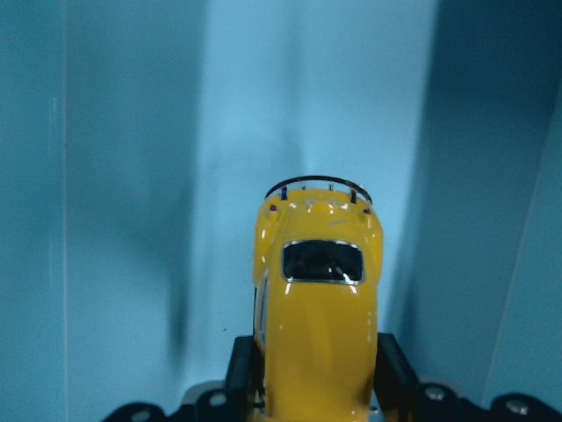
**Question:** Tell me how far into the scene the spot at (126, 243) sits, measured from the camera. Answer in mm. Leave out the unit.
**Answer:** 191

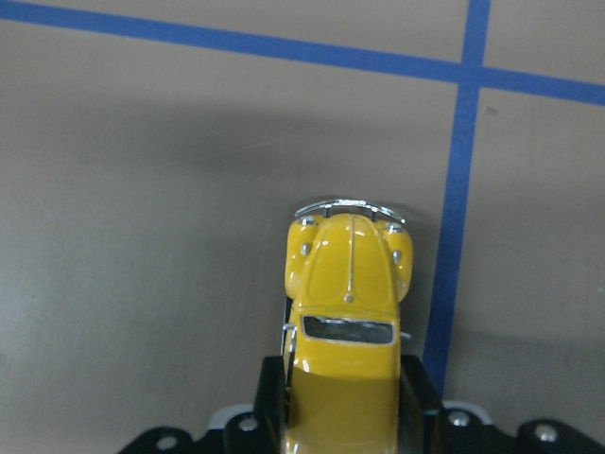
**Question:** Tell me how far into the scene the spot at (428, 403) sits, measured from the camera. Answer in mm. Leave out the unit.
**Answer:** 124

